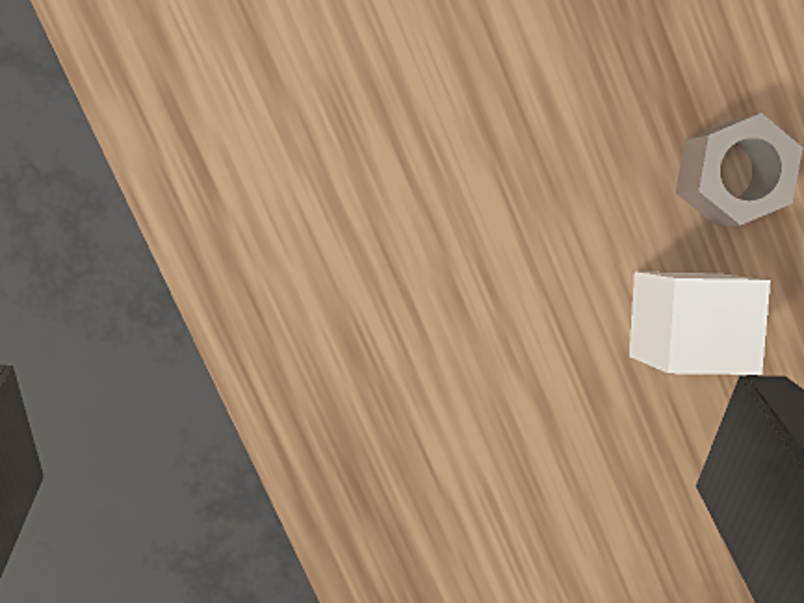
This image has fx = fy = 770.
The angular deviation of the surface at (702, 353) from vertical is 90 degrees.
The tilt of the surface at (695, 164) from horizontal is 88 degrees.
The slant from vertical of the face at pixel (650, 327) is 0 degrees.
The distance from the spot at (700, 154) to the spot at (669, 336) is 5.0 cm.
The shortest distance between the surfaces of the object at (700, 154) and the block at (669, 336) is 1.4 cm.
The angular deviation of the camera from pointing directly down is 9 degrees.
